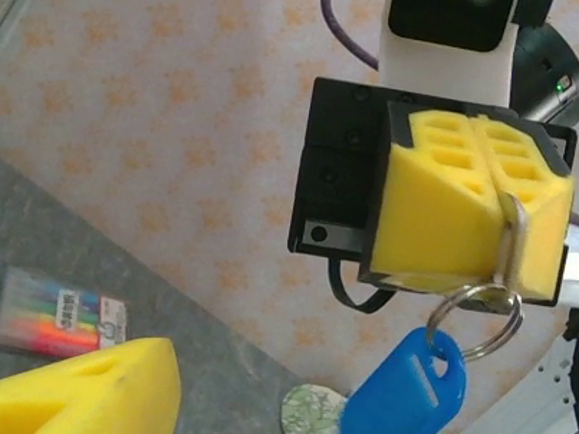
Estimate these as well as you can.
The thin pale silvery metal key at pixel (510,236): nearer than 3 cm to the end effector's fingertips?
no
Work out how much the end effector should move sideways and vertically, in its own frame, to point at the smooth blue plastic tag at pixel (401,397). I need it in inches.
Move the gripper 0.2 in to the right and 1.0 in down.
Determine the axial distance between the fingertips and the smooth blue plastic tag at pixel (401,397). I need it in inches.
0.6 in ahead.
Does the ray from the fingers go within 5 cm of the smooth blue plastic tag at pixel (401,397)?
yes
